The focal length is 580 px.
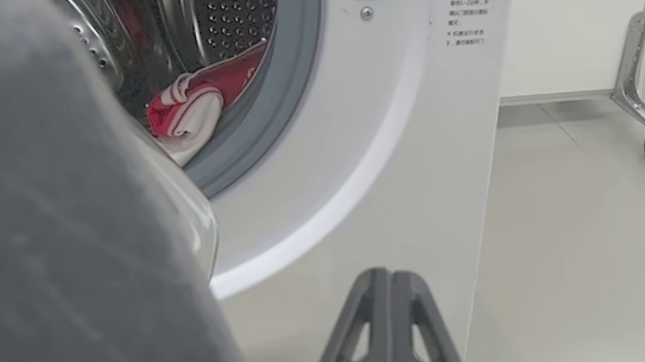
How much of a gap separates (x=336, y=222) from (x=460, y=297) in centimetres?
16.2

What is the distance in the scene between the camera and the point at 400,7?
1.284ft

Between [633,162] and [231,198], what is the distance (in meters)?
0.938

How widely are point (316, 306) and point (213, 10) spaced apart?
40.9 cm

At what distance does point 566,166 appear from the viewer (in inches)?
42.77

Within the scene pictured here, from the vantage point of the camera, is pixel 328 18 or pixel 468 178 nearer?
pixel 328 18

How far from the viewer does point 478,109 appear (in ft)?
1.395

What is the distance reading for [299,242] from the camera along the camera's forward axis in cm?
46.7

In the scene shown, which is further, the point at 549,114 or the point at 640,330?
the point at 549,114

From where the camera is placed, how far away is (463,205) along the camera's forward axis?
473 mm

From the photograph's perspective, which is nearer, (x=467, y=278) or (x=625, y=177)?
(x=467, y=278)

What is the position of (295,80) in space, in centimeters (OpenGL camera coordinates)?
(-1.7, 6.7, -40.6)

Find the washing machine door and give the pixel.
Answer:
(196, 224)

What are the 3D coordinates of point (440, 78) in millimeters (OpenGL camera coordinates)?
(83, 71, -407)

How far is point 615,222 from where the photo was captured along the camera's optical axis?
0.927 meters

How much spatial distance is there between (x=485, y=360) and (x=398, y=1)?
486 mm

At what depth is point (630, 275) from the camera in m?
0.813

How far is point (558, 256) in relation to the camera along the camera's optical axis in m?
0.861
